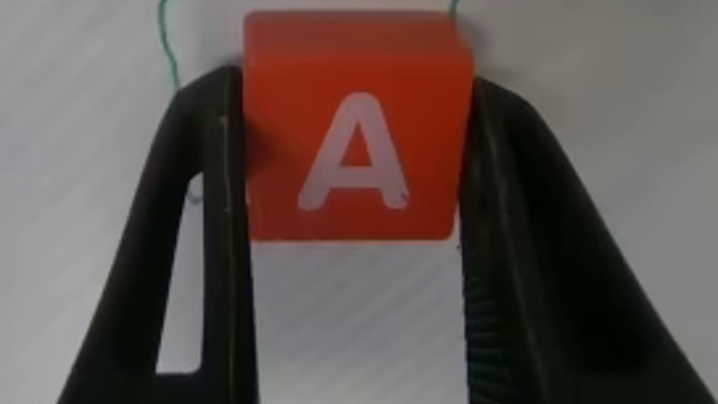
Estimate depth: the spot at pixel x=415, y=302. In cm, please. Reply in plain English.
The picture puts the spot at pixel x=415, y=302 at a depth of 15.1 cm.
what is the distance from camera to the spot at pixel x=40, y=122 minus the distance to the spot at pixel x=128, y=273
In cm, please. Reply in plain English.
Relative to the spot at pixel x=128, y=273, the spot at pixel x=40, y=122 is further back by 3.5 cm.
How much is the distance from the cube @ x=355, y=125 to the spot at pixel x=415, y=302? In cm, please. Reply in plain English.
The real-world distance between the cube @ x=355, y=125 and the spot at pixel x=415, y=302 is approximately 4.9 cm.
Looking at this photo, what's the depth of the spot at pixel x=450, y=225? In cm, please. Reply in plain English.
The estimated depth of the spot at pixel x=450, y=225 from the camera is 12.1 cm.
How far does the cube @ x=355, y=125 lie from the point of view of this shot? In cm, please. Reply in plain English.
The z-distance from the camera to the cube @ x=355, y=125 is 11.2 cm.
